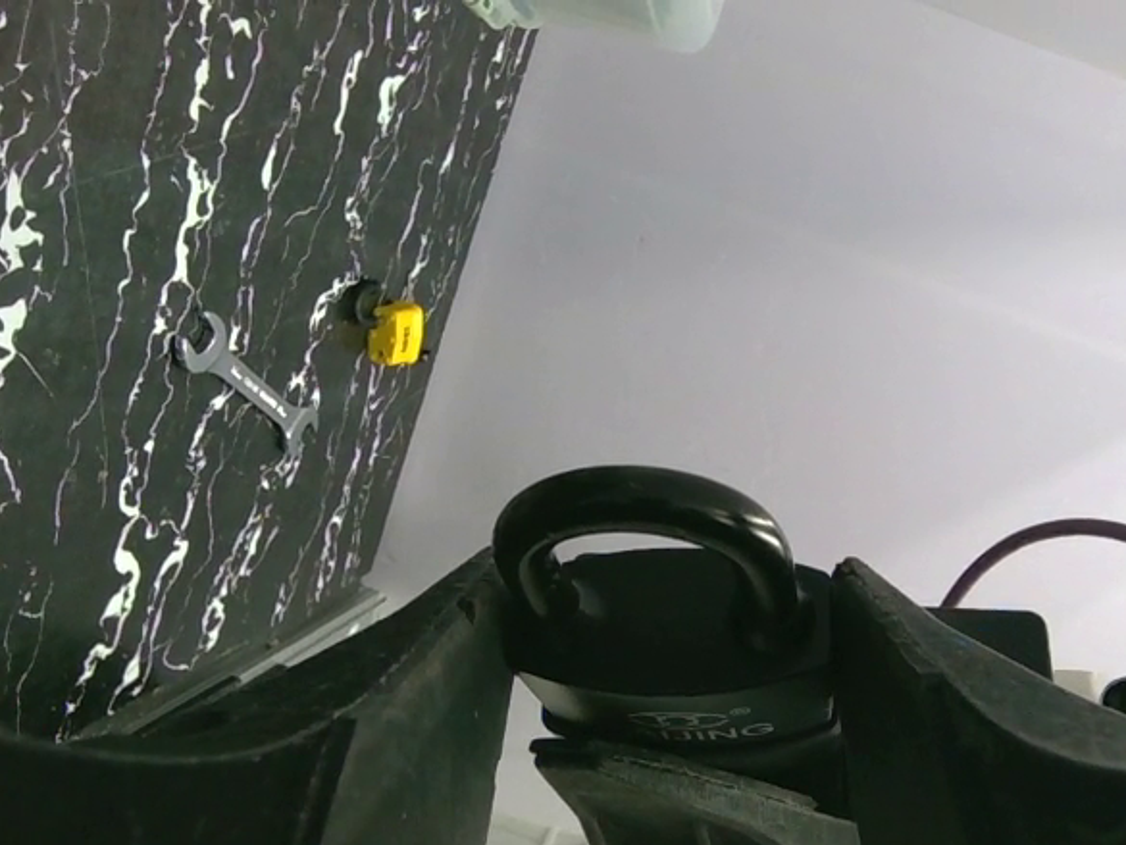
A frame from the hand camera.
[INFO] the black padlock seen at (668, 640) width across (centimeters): 5.1
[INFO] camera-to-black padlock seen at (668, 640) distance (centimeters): 13.1
